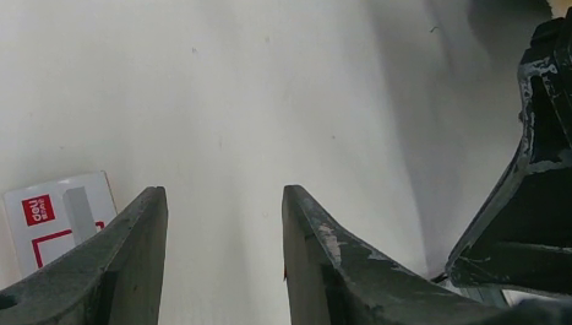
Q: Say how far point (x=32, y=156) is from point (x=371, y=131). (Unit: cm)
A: approx. 17.1 cm
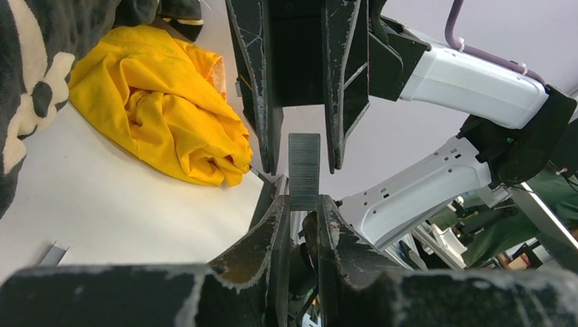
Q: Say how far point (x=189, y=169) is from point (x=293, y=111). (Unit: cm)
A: approx. 30.6 cm
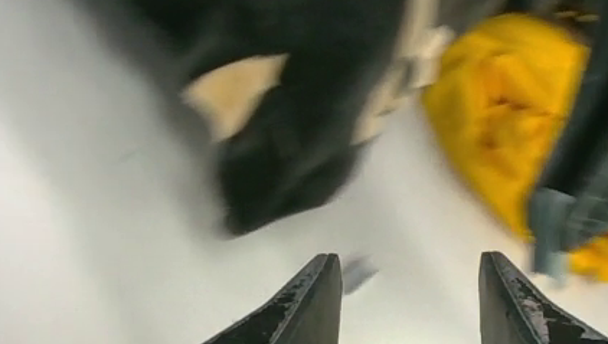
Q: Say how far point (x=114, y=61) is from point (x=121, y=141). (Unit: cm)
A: approx. 6.6 cm
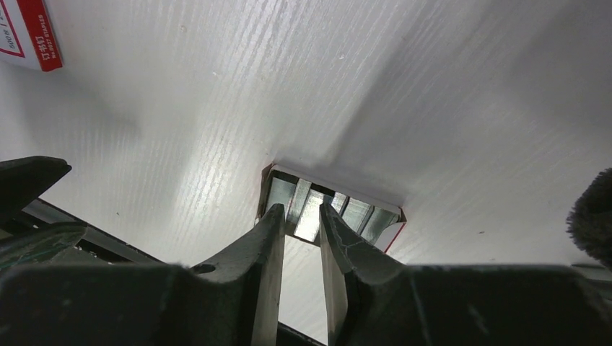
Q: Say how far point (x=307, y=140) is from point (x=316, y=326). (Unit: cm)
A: approx. 17.1 cm
